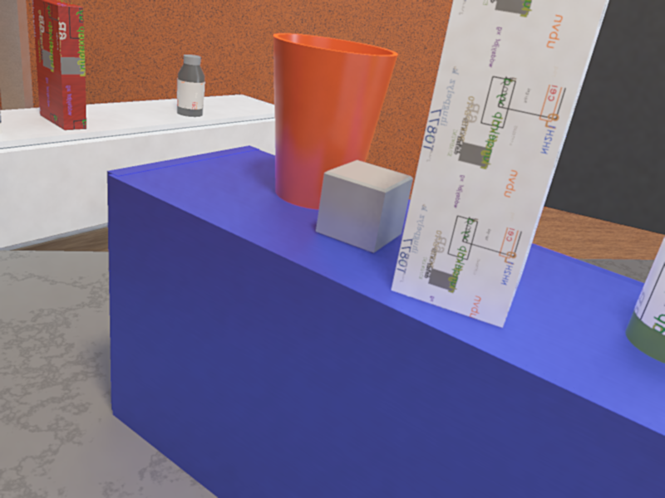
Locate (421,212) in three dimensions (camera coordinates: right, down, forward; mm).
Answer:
(47, -19, 304)

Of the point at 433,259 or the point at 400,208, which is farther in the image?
the point at 400,208

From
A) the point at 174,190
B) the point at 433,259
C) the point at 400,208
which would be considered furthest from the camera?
the point at 174,190

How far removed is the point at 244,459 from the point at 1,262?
495mm

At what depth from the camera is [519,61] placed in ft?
0.857

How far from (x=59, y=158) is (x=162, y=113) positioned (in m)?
0.256

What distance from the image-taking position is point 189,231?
393 mm

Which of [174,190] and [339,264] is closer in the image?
[339,264]

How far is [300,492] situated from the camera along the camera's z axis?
39.8 cm

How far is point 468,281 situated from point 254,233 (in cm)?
14.2

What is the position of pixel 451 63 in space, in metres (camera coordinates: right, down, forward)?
(0.056, -0.088, 0.273)

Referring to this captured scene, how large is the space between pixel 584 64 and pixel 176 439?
1.319 feet

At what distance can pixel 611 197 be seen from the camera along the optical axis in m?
0.822

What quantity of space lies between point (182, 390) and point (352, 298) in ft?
0.645

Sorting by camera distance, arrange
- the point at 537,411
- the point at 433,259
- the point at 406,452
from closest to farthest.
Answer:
1. the point at 537,411
2. the point at 433,259
3. the point at 406,452

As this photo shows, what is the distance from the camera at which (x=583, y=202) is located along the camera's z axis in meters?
0.836

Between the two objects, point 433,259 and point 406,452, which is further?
point 406,452

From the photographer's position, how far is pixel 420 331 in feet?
0.998

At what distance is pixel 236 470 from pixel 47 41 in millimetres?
720

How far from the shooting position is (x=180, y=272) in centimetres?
41.1

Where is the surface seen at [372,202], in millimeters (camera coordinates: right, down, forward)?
(25, -29, 358)

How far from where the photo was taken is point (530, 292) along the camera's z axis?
1.156 ft

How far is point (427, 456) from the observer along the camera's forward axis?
1.062 feet
